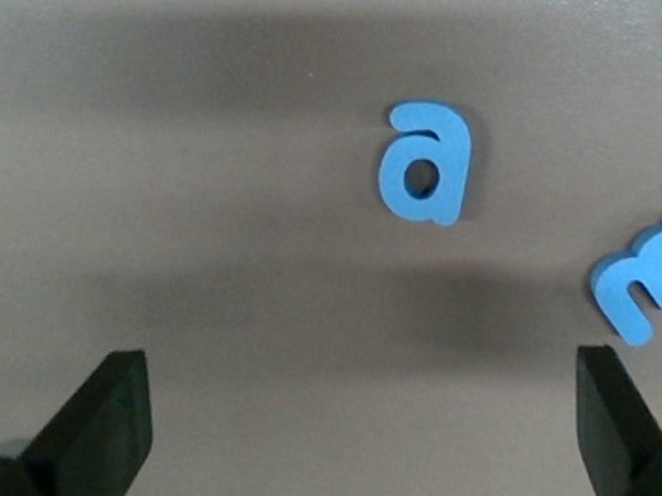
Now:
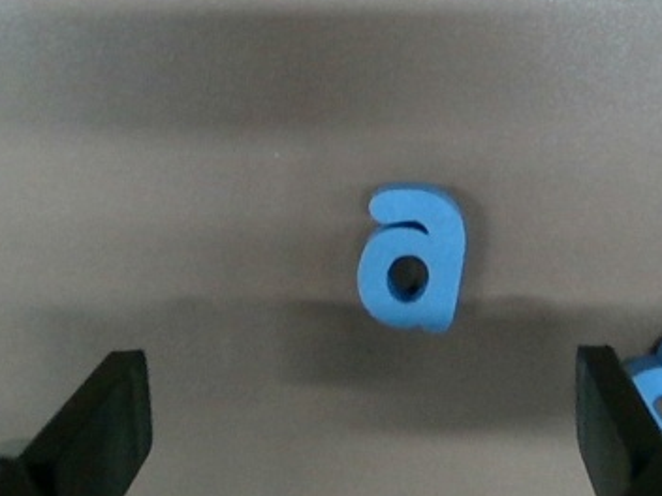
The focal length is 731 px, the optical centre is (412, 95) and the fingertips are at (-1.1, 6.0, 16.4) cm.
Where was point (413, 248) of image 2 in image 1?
[426, 153]
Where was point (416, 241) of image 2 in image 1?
[429, 147]
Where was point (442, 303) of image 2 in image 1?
[450, 200]
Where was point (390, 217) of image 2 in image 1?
[407, 126]
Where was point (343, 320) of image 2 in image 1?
[362, 231]
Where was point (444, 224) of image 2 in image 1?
[453, 133]
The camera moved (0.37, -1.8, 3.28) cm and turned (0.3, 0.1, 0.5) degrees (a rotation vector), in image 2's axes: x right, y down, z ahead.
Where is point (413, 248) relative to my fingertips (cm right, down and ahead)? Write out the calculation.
In image 1: (426, 153)
Lens distortion: small
Without the rotation = (426, 153) rotated by (-0.3, -0.1, -0.5) degrees = (425, 157)
Shift in y = 157 - 248 = -91 px
Pixels from centre = 157 - 95 = 62 px
Depth = (focal length × move down - pixels from centre × move ahead) / shift = (731 × (-1.8) - 62 × 3.28) / (-91) = (-1315.8 - 203.36) / (-91) = -1519.16 / (-91) = 16.7 cm
Right of the camera = (x - centre x) × depth / focal length = (413 - 412) × 16.7 / 731 = 0.0 cm
Down from the camera = (y - centre y) × depth / focal length = (248 - 95) × 16.7 / 731 = 3.5 cm
Offset = (right, down, depth) - fingertips = (0.0, 3.5, 16.7) - (-1.1, 6.0, 16.4) = (1.1, -2.5, 0.3) cm
Between the fingers? no
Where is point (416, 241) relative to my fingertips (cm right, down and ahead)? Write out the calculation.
In image 1: (429, 147)
Lens distortion: small
Without the rotation = (429, 147) rotated by (-0.3, -0.1, -0.5) degrees = (428, 151)
Shift in y = 151 - 241 = -90 px
Pixels from centre = 151 - 95 = 56 px
Depth = (focal length × move down - pixels from centre × move ahead) / shift = (731 × (-1.8) - 56 × 3.28) / (-90) = (-1315.8 - 183.68) / (-90) = -1499.48 / (-90) = 16.7 cm
Right of the camera = (x - centre x) × depth / focal length = (416 - 412) × 16.7 / 731 = 0.1 cm
Down from the camera = (y - centre y) × depth / focal length = (241 - 95) × 16.7 / 731 = 3.3 cm
Offset = (right, down, depth) - fingertips = (0.1, 3.3, 16.7) - (-1.1, 6.0, 16.4) = (1.2, -2.7, 0.3) cm
Between the fingers? no
